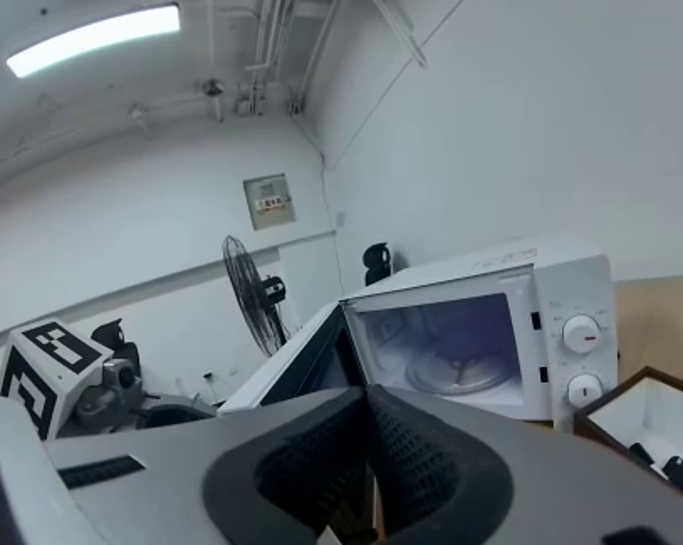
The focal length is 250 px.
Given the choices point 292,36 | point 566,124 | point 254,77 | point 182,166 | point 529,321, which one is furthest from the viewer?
point 182,166

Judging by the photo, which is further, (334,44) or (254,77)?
(254,77)

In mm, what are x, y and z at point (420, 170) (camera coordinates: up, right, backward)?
(661, 503, -1513)

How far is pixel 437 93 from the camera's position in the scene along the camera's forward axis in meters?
1.180

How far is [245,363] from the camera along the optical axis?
261.9 cm

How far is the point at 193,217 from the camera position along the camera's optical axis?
2454mm

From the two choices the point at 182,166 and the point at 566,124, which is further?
the point at 182,166

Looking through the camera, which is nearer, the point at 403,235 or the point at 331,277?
the point at 403,235

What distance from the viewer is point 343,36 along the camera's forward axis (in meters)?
1.724

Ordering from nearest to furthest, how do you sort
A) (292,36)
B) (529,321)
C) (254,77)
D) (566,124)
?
(529,321) < (566,124) < (292,36) < (254,77)

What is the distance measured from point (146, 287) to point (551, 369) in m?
3.074

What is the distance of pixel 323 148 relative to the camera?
9.084ft

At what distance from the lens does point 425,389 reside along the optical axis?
455mm

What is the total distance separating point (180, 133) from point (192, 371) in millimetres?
2586

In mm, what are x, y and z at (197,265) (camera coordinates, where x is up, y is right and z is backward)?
(59, -1481, -2455)

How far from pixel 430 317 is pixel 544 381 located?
0.402 meters

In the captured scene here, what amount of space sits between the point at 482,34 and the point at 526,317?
1.345 m

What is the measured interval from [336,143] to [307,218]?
0.882 meters

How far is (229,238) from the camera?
4.693ft

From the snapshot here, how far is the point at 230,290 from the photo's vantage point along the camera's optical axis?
2.605m

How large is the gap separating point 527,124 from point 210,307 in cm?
292.6

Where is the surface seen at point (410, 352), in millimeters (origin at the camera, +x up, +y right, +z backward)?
(-209, 175, -627)

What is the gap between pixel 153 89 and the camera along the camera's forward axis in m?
1.901
